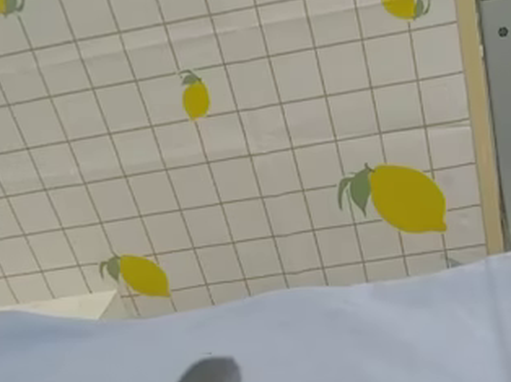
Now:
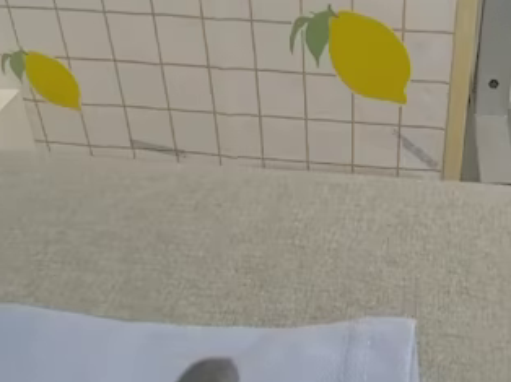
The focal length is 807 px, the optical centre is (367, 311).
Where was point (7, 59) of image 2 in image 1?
[104, 266]
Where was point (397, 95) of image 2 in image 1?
[438, 224]
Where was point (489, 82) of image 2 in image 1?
out of view
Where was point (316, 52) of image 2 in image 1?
[362, 204]
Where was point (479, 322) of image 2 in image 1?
out of view
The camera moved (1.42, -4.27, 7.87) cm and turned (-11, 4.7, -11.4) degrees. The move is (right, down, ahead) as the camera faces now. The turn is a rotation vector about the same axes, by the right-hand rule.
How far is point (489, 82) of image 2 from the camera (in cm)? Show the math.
Match in image 1: out of view, so can't triangulate
Depth ≈ 90.9 cm
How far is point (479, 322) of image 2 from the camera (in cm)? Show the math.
Match in image 1: out of view, so can't triangulate
Depth ≈ 25.8 cm
